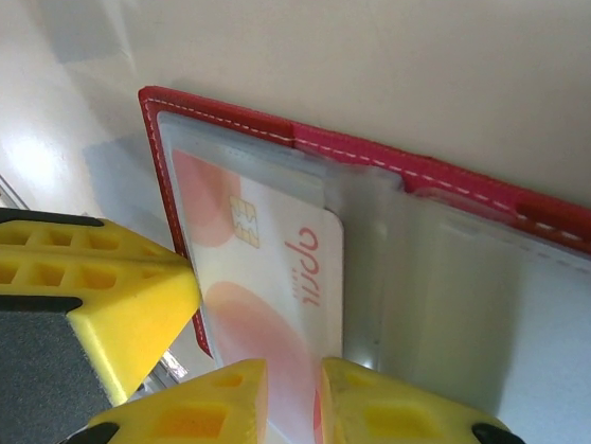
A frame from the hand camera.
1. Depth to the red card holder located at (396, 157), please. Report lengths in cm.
Approx. 6.7 cm
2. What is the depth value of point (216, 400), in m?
Approx. 0.070 m
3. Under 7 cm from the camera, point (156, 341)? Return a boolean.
False
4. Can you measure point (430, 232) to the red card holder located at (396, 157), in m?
Approx. 0.013 m
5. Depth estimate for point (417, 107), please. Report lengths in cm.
Approx. 6.2 cm
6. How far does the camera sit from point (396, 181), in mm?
Approx. 66 mm
